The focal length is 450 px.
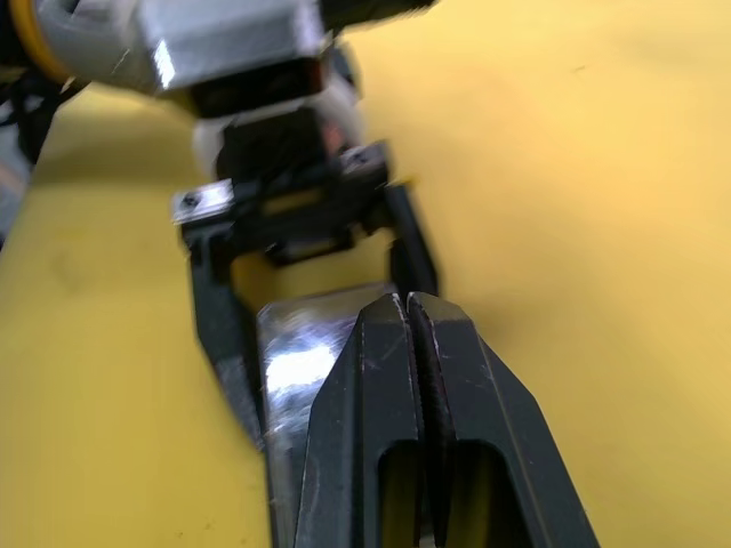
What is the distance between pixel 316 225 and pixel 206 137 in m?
0.050

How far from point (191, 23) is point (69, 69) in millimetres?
147

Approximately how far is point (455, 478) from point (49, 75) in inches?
9.80

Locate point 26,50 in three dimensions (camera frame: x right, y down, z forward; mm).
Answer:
(-148, -95, 192)

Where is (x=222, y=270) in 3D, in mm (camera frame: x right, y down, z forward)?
(-50, 0, 153)

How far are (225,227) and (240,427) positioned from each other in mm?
62

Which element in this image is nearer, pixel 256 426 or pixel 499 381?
pixel 499 381

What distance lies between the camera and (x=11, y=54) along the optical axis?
19.3 cm

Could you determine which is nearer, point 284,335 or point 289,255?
point 284,335

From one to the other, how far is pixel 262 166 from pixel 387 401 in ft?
0.345

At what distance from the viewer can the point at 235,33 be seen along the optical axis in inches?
3.50

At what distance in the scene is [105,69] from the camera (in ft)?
0.628

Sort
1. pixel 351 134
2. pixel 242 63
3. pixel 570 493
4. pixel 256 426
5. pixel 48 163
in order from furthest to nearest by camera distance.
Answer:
pixel 48 163 > pixel 351 134 > pixel 256 426 > pixel 242 63 > pixel 570 493

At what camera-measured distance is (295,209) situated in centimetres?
15.3

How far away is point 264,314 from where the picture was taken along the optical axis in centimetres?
11.5

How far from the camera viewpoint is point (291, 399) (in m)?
0.100

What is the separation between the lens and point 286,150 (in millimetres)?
146

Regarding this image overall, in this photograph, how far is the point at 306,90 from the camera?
0.122 metres

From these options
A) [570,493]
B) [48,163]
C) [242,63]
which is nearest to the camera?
[570,493]

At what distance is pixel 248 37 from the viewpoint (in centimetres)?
8.9

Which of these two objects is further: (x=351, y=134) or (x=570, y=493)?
(x=351, y=134)

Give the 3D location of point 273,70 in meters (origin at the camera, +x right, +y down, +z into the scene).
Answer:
(-0.020, -0.042, 0.094)

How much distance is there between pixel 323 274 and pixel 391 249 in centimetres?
3.2
